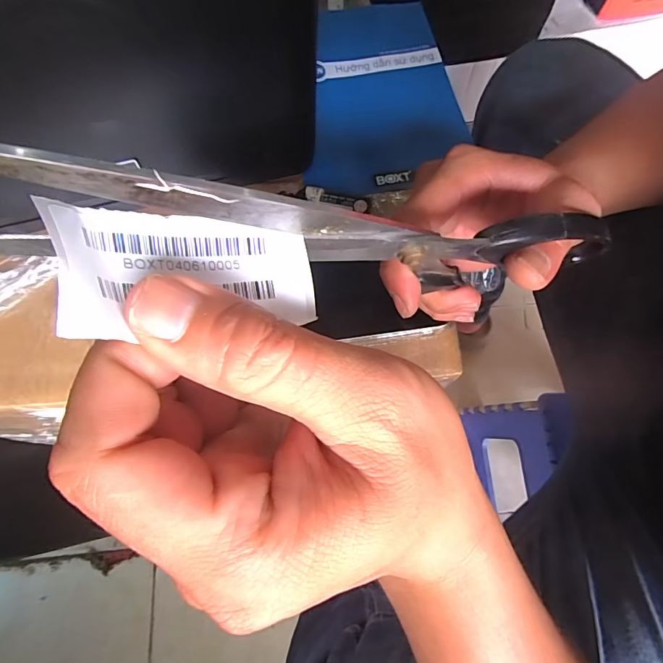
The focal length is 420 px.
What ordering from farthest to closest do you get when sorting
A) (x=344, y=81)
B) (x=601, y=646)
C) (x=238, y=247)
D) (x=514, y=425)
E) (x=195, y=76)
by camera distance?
(x=514, y=425) > (x=344, y=81) > (x=601, y=646) > (x=195, y=76) > (x=238, y=247)

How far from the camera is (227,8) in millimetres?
204

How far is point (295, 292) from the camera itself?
117 millimetres

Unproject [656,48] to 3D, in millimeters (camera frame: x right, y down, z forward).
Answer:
(522, -454, 668)

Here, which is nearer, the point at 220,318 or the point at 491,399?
the point at 220,318

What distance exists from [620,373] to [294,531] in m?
0.443

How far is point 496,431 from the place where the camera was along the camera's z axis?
2.225ft

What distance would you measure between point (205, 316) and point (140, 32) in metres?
0.194

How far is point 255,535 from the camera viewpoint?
0.278 ft

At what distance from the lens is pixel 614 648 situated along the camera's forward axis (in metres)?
0.277

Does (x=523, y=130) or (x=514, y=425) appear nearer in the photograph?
(x=523, y=130)

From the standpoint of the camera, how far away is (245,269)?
113mm

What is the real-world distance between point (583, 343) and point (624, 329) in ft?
0.122

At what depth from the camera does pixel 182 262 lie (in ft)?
0.348

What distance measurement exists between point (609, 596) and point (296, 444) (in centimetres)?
34.0

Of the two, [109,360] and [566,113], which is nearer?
[109,360]

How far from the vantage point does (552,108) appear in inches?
14.78

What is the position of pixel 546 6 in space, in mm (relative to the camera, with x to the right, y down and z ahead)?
(264, -398, 511)

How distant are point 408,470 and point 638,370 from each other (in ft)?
1.372

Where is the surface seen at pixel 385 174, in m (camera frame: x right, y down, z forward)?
(0.042, -0.123, 0.328)

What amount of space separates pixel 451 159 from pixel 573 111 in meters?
0.260

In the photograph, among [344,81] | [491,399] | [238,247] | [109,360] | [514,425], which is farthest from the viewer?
[491,399]

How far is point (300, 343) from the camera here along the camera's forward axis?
0.305 ft
